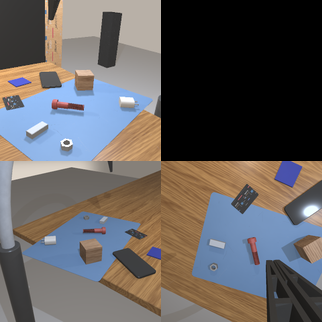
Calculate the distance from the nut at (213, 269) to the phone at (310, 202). 0.414 m
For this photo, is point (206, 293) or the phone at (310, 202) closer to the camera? the phone at (310, 202)
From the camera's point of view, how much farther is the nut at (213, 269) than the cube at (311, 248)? 0.081 m
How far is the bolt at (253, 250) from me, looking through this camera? 0.348 m
